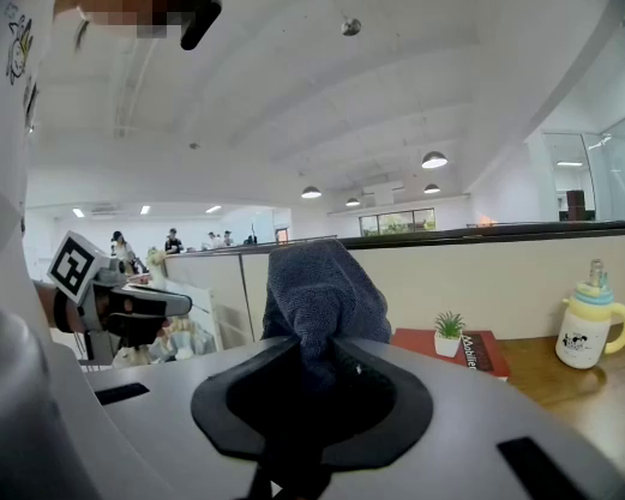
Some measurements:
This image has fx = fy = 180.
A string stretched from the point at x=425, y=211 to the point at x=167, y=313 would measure six hundred twenty-six centimetres.
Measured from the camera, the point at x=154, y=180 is two hundred ninety-eight centimetres away.
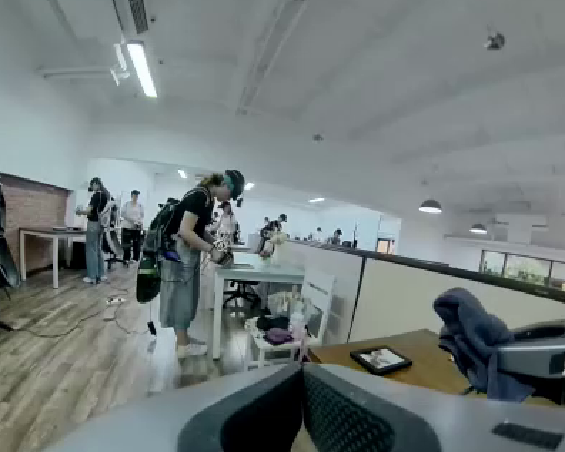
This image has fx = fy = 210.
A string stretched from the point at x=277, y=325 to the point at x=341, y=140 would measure four hundred sixty-one centimetres.
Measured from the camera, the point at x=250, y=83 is three hundred twenty-eight centimetres away.
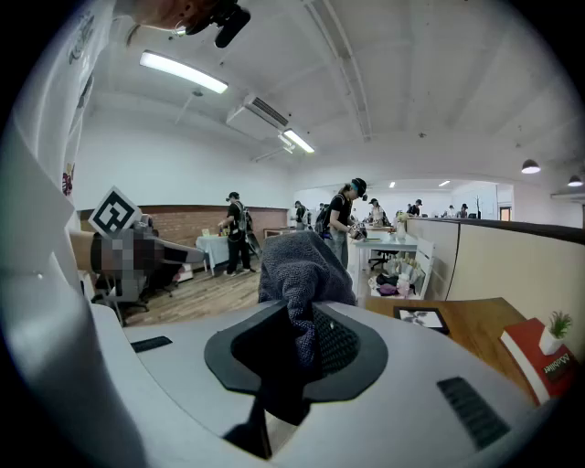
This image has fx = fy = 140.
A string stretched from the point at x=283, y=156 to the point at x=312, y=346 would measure five hundred fifteen centimetres.
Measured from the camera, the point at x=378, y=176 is three hundred seventy-two centimetres away.
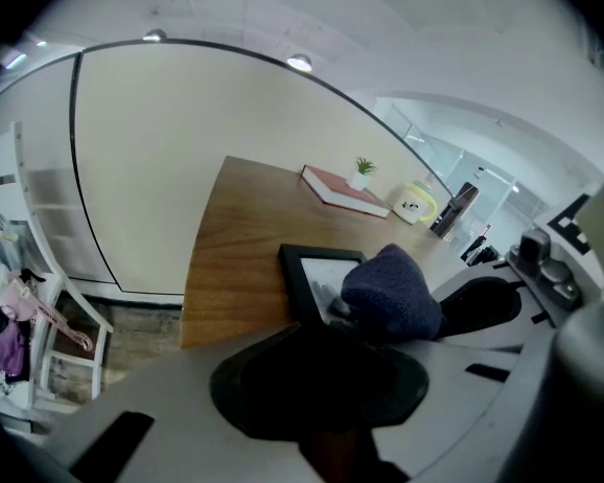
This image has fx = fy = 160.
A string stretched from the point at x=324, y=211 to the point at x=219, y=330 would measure twenty-six centimetres.
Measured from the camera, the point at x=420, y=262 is thirty centimetres away.
